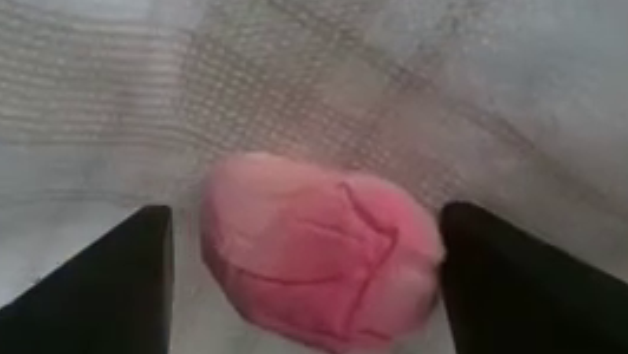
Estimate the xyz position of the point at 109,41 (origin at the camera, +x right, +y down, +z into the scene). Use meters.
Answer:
(-0.026, -0.017, 0.093)

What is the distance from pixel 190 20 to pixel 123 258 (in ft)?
0.11

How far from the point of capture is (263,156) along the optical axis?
10.5 cm

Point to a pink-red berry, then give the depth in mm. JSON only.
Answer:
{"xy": [319, 260], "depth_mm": 95}

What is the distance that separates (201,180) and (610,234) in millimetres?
55

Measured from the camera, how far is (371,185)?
0.325ft

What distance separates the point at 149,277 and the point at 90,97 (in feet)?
0.09

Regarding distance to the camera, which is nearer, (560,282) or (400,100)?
(560,282)

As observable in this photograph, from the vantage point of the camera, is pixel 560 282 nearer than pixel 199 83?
Yes

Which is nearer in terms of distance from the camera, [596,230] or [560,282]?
[560,282]

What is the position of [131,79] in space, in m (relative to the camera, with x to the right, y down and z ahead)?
(-0.024, -0.013, 0.099)

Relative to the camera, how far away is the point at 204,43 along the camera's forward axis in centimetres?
10.1

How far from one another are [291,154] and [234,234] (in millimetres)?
16

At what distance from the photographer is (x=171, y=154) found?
10.8cm

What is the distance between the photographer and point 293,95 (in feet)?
0.34

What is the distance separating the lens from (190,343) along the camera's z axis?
12.2 centimetres

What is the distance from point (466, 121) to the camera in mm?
104

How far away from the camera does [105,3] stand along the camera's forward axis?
0.289ft
